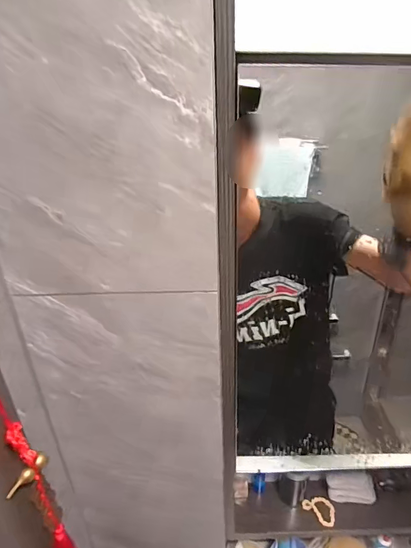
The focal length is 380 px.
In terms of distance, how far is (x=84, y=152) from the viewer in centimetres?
30.7

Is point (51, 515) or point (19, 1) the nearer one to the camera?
point (19, 1)

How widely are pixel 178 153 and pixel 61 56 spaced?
97 mm

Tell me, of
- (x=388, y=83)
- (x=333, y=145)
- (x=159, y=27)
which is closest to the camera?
(x=159, y=27)

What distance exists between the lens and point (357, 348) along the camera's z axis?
2.001 m

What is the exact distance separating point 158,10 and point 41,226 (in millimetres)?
180

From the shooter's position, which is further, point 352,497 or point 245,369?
point 245,369

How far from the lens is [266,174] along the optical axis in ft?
5.061

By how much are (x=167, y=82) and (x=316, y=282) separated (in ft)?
2.376

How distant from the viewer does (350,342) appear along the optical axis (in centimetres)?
201.9

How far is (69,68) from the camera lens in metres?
0.286

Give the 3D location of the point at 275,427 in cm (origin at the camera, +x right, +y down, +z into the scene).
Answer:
(18.7, 41.4, 96.4)

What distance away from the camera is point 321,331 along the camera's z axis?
3.199 ft

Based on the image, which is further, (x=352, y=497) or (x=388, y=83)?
(x=388, y=83)

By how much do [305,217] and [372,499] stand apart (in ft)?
1.920

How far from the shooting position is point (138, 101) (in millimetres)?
292

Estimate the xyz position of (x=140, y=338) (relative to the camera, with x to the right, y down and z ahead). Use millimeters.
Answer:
(-62, 64, 367)

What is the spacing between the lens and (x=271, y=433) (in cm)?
96.0

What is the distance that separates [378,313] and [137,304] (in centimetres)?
178.9

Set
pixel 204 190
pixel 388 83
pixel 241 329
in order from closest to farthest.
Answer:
pixel 204 190
pixel 241 329
pixel 388 83

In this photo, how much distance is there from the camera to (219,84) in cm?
35.1

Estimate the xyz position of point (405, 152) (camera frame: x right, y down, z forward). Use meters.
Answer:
(0.237, -0.141, 0.446)

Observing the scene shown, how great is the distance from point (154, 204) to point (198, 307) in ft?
0.325
